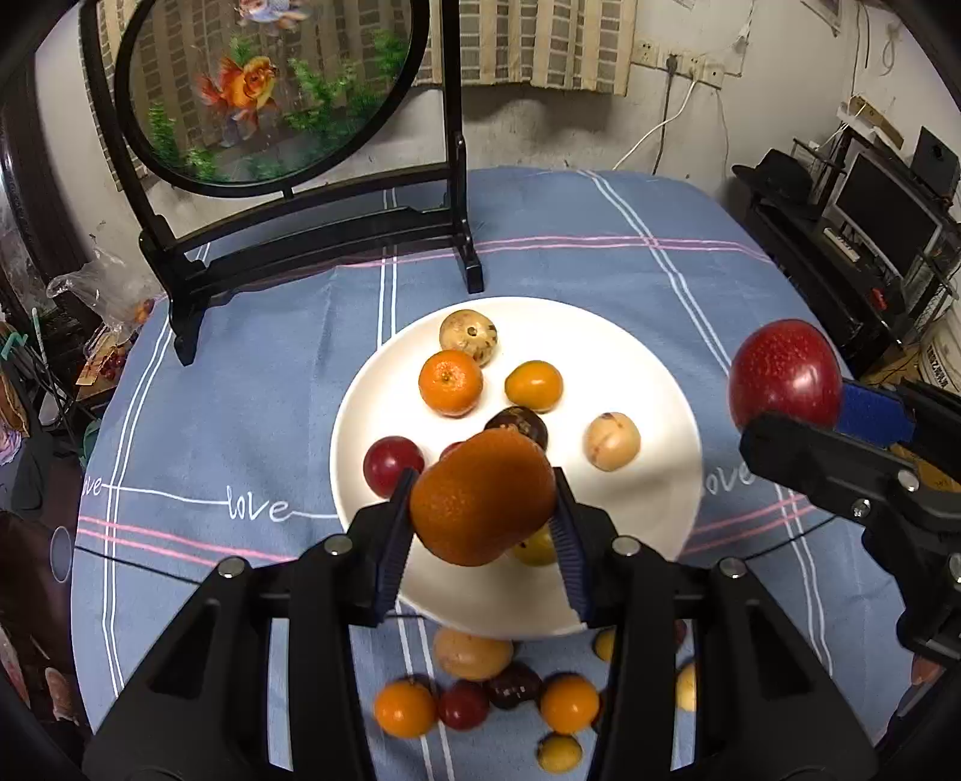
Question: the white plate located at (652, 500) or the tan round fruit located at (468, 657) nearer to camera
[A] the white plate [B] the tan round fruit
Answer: [B]

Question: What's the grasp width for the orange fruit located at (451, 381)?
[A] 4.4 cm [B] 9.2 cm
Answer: [A]

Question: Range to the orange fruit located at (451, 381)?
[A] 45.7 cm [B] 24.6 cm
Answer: [B]

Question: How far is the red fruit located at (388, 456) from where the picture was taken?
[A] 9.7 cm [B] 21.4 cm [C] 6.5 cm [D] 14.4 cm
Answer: [B]

